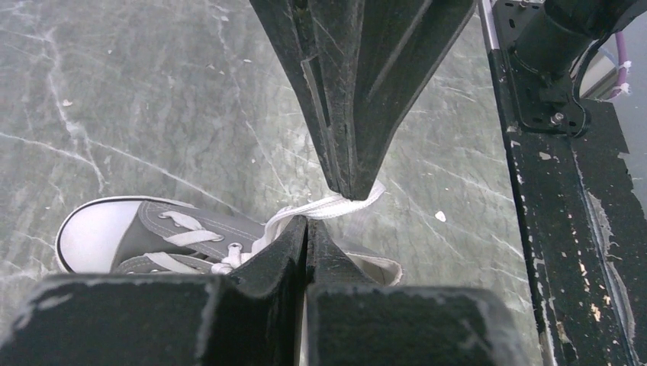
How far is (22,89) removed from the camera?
337 millimetres

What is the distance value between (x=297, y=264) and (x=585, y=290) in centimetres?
30.1

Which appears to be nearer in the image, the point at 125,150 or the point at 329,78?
the point at 329,78

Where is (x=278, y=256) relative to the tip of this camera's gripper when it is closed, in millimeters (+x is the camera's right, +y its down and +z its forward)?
(-7, 3, -54)

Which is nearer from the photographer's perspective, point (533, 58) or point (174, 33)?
point (533, 58)

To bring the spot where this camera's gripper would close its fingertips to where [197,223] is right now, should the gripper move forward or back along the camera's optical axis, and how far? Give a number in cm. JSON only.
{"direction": "forward", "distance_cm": 8.1}

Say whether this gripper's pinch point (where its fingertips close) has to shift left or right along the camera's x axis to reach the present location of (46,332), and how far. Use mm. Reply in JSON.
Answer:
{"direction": "left", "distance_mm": 20}

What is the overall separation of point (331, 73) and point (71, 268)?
0.245 m

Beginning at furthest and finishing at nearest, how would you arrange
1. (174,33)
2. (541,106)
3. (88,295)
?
(174,33), (541,106), (88,295)

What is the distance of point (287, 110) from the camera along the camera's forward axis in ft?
1.119

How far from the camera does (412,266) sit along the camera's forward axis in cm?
27.8

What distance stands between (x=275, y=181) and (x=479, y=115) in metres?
0.227

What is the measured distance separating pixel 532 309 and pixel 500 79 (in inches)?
9.71

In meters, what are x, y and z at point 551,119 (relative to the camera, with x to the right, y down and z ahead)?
(0.237, -0.068, 0.338)

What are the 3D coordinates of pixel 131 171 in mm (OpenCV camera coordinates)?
(-177, -13, 304)

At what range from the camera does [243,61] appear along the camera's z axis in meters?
0.367

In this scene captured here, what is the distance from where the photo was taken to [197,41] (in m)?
0.377

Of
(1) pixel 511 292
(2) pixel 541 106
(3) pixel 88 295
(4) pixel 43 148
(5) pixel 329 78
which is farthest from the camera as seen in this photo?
(2) pixel 541 106

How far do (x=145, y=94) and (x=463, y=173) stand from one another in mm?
334

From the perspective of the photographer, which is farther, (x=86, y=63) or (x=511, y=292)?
(x=86, y=63)

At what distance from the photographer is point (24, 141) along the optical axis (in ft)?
1.023

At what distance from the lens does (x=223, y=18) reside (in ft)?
1.296

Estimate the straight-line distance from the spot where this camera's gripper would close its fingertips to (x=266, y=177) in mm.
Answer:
167

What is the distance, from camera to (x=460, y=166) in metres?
0.322

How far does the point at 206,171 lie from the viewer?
30.7cm

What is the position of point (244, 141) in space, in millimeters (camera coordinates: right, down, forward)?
(-77, -43, 323)

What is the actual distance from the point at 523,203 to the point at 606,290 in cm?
9.4
